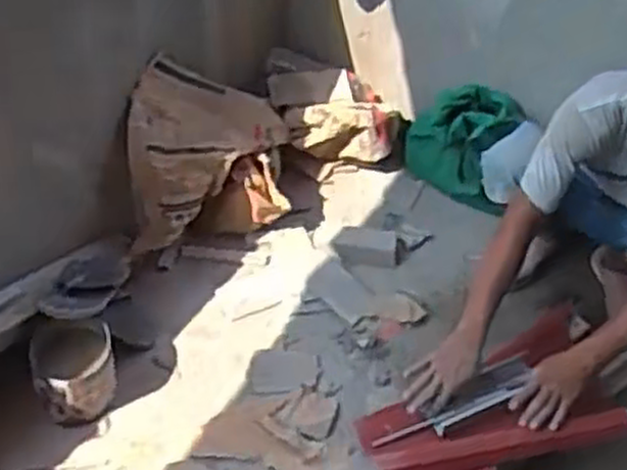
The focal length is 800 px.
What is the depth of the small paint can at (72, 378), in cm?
152.5
